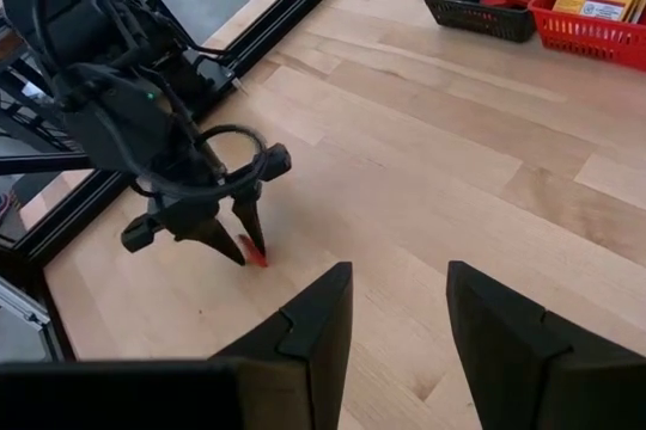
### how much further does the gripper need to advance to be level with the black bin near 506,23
40.5cm.

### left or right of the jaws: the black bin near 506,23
Right.

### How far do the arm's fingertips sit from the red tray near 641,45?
40.1cm.

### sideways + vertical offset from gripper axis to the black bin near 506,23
15.1cm to the right; 10.4cm up.

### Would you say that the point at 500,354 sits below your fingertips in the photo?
Yes.

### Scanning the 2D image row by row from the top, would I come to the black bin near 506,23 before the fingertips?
Yes.

